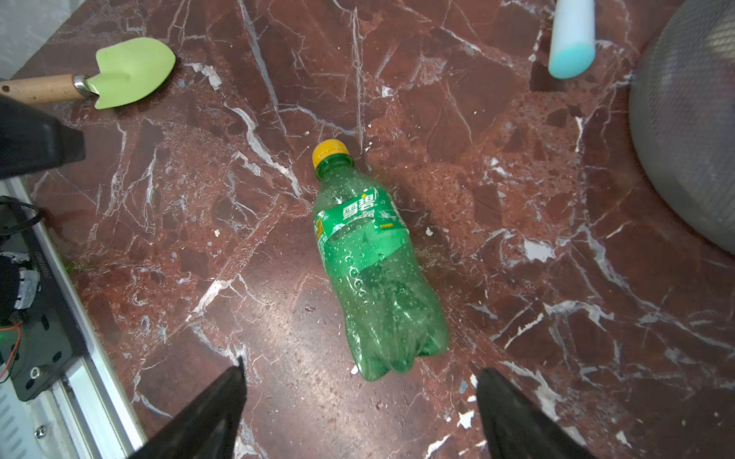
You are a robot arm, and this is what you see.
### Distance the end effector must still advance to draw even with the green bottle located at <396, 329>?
I'd say 4.3 cm.

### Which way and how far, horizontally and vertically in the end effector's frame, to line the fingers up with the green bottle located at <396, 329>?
You'd move 2.3 cm to the right and 2.1 cm down.

